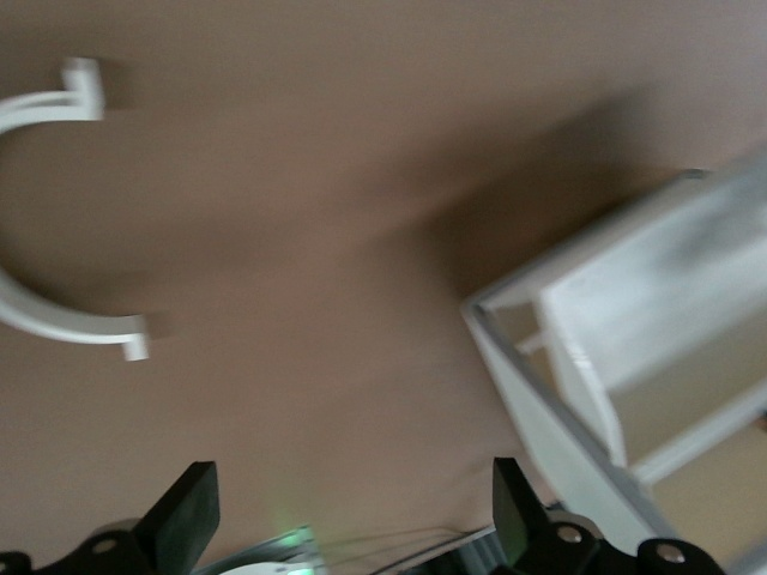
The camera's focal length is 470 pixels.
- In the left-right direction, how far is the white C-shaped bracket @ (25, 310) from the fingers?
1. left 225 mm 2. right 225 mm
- 1. left 225 mm
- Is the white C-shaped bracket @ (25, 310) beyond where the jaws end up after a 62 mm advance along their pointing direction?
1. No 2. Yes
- 2. Yes
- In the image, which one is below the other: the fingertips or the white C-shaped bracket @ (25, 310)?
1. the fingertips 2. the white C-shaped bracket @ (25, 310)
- 1. the fingertips
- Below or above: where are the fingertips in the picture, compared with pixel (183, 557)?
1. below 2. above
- 2. above
